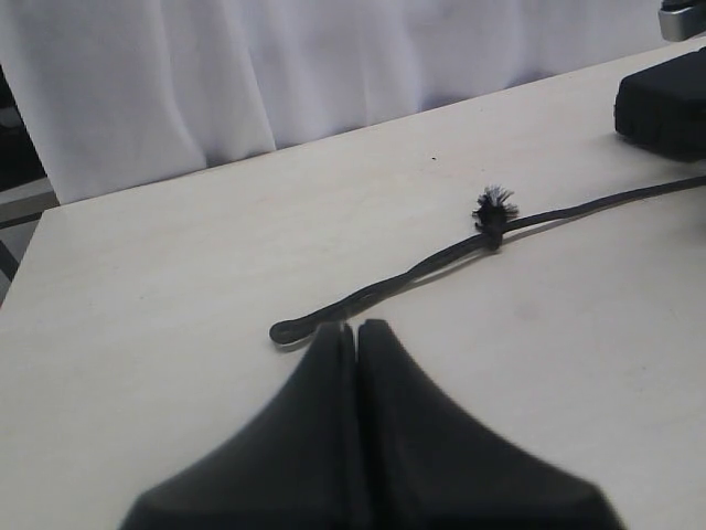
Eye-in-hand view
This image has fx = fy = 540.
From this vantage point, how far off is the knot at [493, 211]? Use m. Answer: 0.454
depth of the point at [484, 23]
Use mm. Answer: 668
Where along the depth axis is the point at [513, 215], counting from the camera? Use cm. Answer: 45.4
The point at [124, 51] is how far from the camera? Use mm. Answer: 558
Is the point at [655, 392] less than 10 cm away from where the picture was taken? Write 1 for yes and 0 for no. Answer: 0
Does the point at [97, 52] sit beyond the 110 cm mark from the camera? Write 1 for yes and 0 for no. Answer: 0
